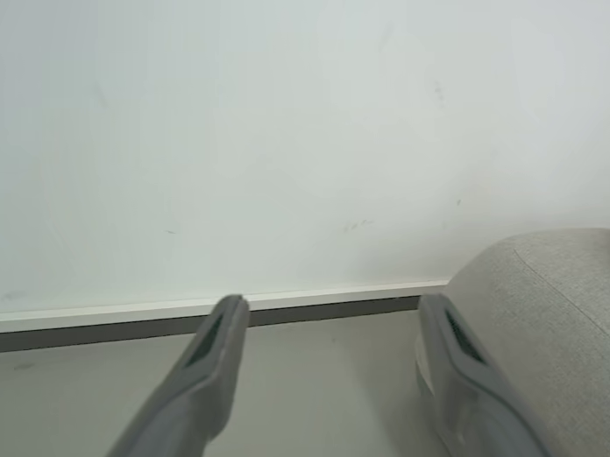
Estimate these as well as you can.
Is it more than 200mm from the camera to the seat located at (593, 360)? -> Yes.
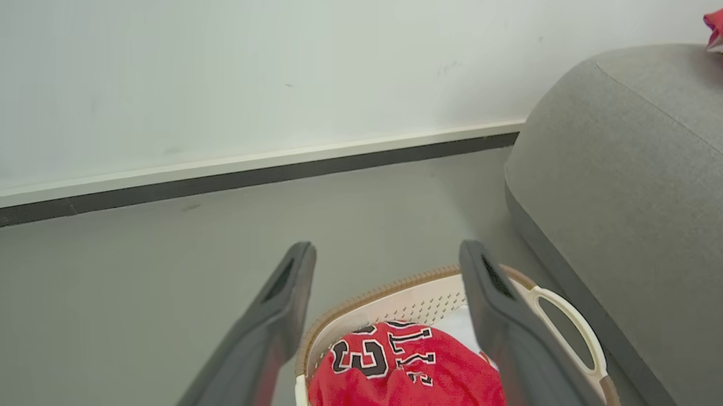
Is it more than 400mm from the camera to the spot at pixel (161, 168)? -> Yes.
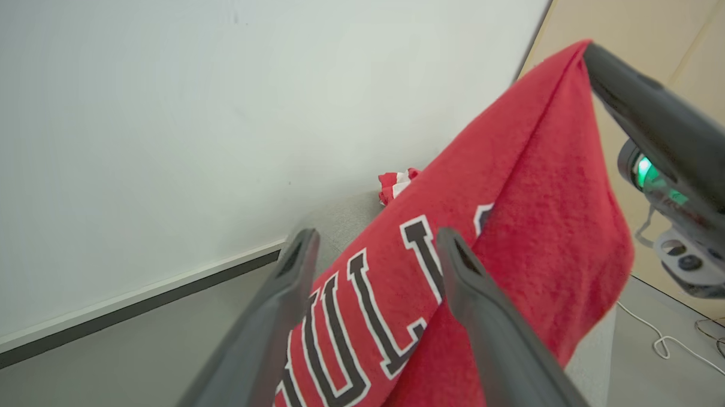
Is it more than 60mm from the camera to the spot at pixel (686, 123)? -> Yes.
